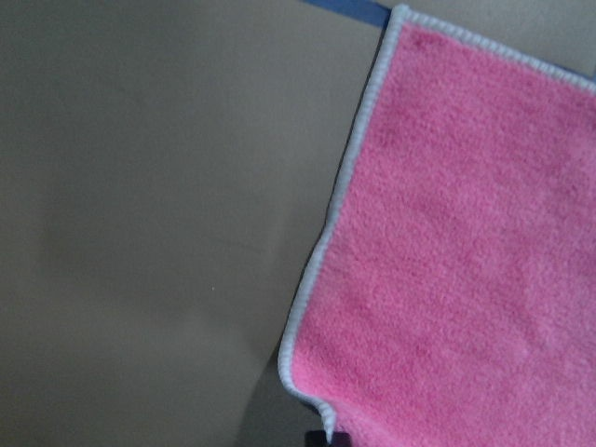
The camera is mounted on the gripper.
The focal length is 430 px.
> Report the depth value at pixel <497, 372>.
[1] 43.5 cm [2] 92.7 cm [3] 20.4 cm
3
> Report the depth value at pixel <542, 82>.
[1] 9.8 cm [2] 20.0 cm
2
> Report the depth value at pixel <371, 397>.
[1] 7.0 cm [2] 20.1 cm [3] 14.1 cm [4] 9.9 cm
2
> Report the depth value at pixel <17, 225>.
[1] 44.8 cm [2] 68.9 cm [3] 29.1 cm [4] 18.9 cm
4
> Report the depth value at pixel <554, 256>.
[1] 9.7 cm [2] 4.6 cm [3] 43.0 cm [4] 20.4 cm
4
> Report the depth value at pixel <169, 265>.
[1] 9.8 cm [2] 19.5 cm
2
